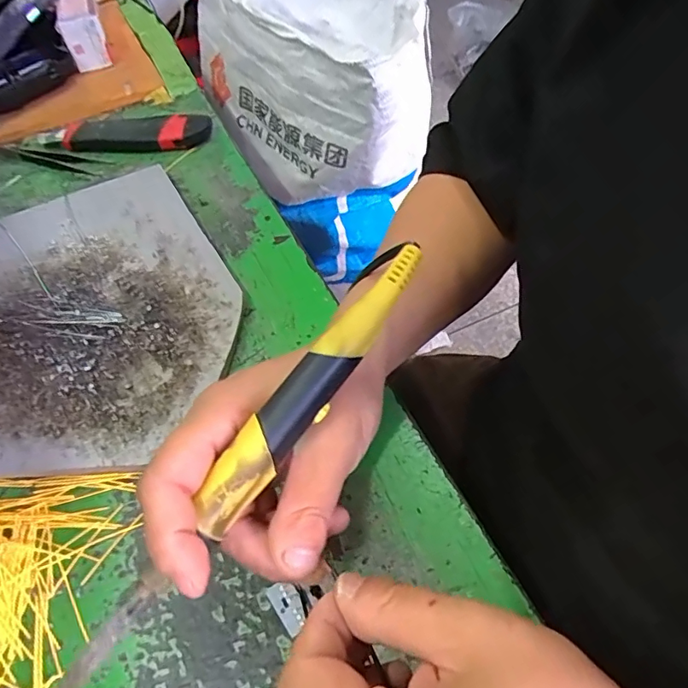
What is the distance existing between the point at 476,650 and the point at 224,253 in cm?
32.2

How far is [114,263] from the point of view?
38.3 cm

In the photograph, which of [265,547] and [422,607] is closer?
[422,607]

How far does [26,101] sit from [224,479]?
1.812ft

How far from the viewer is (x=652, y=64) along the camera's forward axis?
184mm

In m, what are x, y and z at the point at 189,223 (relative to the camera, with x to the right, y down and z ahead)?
(-0.123, -0.097, 0.409)

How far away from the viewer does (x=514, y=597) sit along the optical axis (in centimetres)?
24.7

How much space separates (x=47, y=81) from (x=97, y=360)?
16.13 inches

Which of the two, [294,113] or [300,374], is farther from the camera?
[294,113]

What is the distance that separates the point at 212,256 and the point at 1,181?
25.7cm

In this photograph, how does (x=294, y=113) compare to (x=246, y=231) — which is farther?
(x=294, y=113)

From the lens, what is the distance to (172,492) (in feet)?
0.568

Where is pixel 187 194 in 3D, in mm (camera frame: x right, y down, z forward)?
(-137, -131, 448)

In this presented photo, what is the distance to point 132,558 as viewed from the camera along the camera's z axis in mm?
266

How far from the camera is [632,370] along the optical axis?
215 millimetres

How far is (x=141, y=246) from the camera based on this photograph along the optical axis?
39.3 cm

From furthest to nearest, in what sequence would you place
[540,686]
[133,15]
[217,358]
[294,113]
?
[133,15], [294,113], [217,358], [540,686]

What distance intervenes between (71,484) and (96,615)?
0.247 feet

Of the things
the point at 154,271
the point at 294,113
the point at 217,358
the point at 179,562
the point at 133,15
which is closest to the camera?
the point at 179,562

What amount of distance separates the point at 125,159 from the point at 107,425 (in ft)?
0.975

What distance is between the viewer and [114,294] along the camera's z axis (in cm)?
36.6

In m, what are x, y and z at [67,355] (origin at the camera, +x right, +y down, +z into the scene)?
(-0.180, 0.008, 0.332)

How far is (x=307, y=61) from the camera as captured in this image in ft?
1.753
